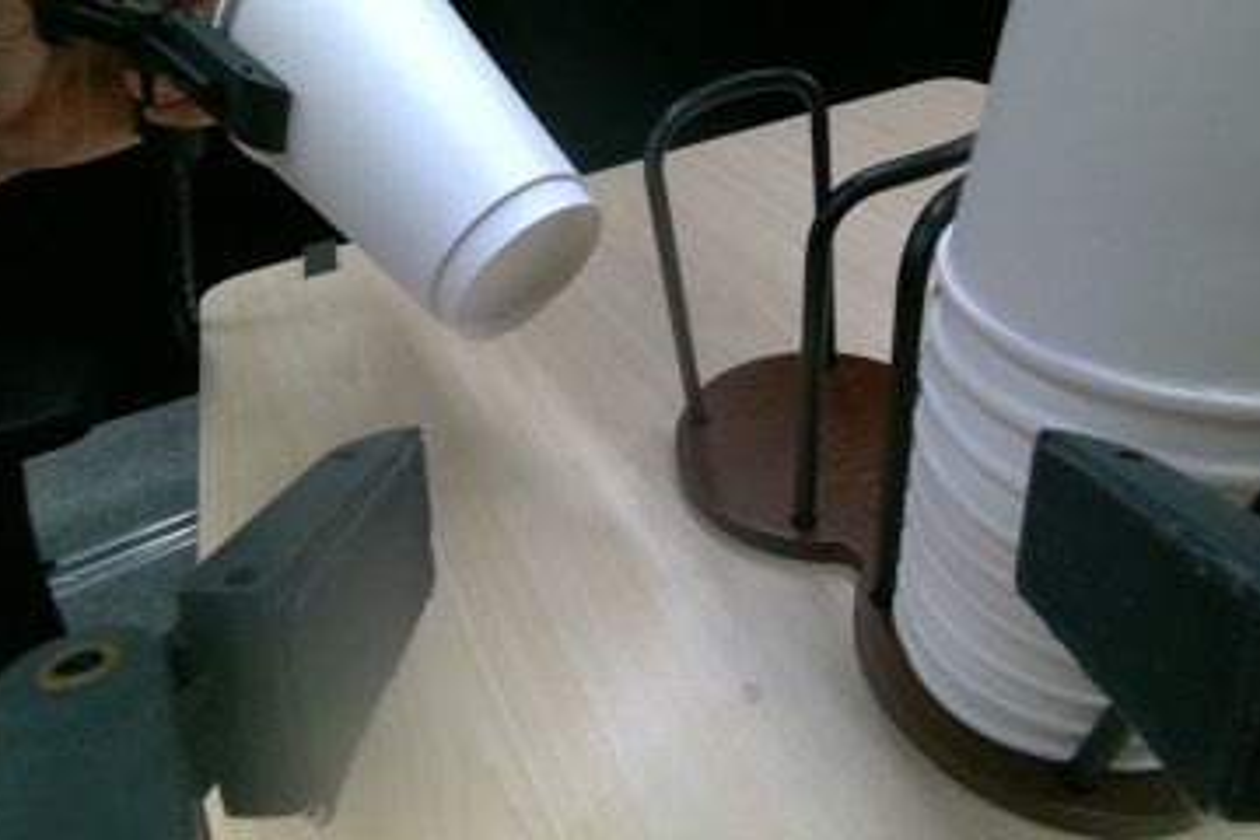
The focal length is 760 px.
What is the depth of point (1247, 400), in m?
0.109
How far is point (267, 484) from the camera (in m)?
0.314
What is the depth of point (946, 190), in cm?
16.4
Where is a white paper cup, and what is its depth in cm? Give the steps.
Pixel: (425, 159)
Edge pixels: (330, 219), (481, 48)
Size in the image = √((481 - 330)² + (219 - 48)²) = 228 px
True size ≈ 7.0 cm
Distance = focal length × true size / size in the image = 760 × 7.0 / 228 = 23.3 cm
